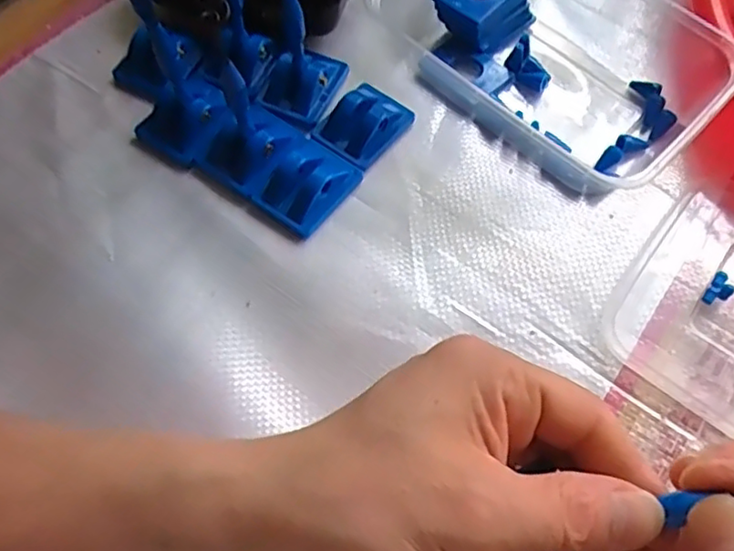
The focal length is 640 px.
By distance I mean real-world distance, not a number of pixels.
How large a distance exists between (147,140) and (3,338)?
11.2 centimetres

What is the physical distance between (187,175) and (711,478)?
254 mm

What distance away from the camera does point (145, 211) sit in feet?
0.991

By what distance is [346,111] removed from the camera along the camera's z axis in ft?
1.036

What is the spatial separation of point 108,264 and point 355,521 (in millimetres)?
178

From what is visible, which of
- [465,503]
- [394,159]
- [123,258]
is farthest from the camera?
[394,159]

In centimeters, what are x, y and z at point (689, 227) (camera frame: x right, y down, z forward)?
(15.4, -2.3, 29.3)

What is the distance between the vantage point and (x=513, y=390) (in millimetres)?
190

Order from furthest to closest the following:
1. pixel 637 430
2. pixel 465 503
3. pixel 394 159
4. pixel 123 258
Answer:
1. pixel 394 159
2. pixel 123 258
3. pixel 637 430
4. pixel 465 503

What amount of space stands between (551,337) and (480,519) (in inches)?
4.92

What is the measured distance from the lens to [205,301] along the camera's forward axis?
281 mm

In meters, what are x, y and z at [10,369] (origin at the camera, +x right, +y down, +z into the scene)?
(-0.140, 0.037, 0.262)

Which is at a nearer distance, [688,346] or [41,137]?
[688,346]

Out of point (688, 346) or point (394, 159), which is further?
point (394, 159)

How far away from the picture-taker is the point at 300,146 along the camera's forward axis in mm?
310

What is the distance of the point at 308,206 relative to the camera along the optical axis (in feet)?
0.962

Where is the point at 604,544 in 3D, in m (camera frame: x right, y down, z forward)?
(0.067, 0.076, 0.175)

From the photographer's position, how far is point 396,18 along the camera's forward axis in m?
0.358

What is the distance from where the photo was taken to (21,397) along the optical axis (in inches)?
10.09

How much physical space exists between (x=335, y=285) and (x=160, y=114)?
0.125m

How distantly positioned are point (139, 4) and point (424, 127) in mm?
151

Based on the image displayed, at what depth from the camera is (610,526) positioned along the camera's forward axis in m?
0.175

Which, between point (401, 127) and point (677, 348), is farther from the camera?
point (401, 127)
